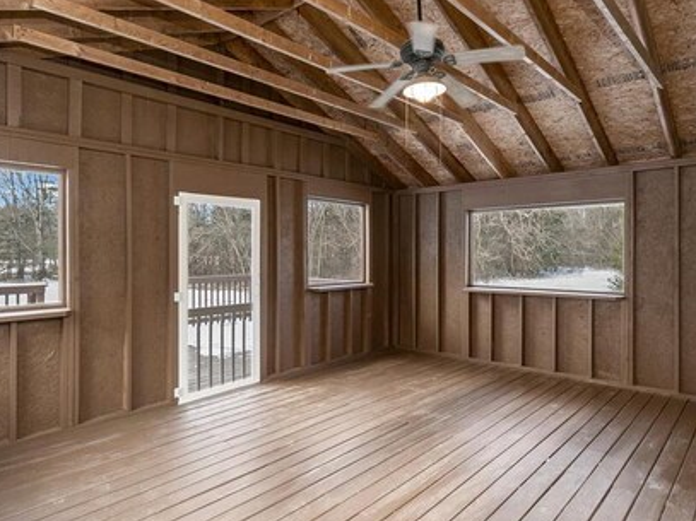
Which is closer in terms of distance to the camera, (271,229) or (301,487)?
(301,487)

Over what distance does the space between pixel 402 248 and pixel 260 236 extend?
2627mm

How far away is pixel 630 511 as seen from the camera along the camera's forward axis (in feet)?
8.80

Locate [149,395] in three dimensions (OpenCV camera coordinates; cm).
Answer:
(-196, 134, 467)

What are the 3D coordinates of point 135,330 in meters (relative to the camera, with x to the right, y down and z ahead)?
(-2.05, 0.68, 4.56)

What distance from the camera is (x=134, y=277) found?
4.52 m

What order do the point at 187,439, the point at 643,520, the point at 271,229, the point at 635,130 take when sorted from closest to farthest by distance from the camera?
the point at 643,520 < the point at 187,439 < the point at 635,130 < the point at 271,229

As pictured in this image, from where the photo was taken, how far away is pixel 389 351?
7.18 m

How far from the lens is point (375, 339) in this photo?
720 centimetres

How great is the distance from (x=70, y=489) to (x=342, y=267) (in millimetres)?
4379

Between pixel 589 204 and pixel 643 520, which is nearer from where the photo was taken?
pixel 643 520

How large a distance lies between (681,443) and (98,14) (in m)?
5.48

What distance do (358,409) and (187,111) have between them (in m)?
3.59

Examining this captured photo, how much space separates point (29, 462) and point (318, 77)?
14.7 ft

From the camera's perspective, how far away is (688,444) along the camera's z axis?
359 centimetres

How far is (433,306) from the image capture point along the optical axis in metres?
6.90

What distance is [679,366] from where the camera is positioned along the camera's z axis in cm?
478

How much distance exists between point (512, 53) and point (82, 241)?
3.83 meters

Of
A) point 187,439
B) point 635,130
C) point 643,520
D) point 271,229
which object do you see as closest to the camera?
point 643,520

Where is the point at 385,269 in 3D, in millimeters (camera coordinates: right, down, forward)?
(634, 129, 7320)

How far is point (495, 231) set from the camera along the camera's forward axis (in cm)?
640

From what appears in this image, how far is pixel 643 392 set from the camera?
495 centimetres

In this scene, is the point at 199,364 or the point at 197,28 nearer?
the point at 197,28
